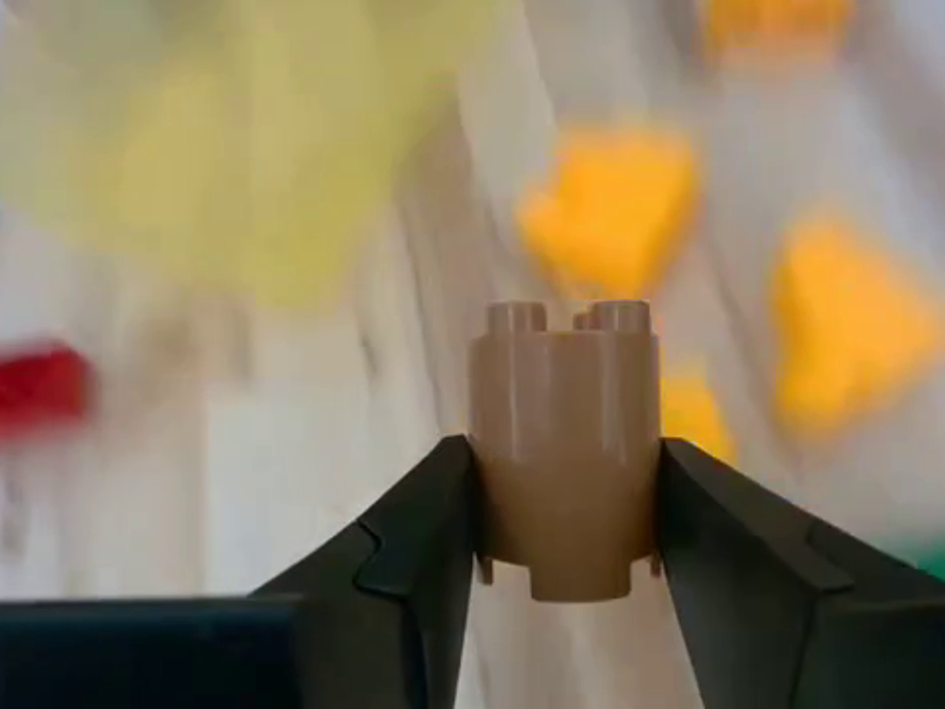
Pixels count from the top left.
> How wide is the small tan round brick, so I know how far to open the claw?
2.8 cm
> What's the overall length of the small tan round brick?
4.0 cm
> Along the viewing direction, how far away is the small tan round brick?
9.2 cm
